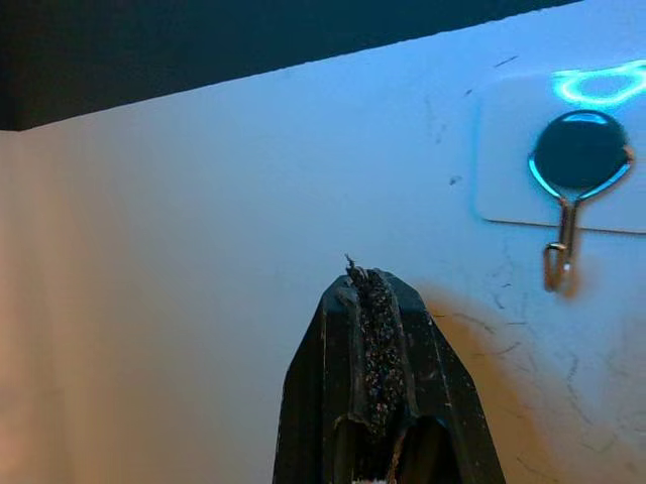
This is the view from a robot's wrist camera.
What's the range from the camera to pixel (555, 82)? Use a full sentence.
From the lens, pixel (555, 82) is about 99 millimeters away.
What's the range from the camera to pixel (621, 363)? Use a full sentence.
From the lens, pixel (621, 363) is about 97 millimeters away.
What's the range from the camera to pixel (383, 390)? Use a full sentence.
From the lens, pixel (383, 390) is about 70 millimeters away.
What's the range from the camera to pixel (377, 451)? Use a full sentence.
From the lens, pixel (377, 451) is about 69 millimeters away.
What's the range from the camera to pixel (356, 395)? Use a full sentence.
From the lens, pixel (356, 395) is about 70 millimeters away.
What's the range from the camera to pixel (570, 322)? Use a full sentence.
From the lens, pixel (570, 322) is about 102 millimeters away.
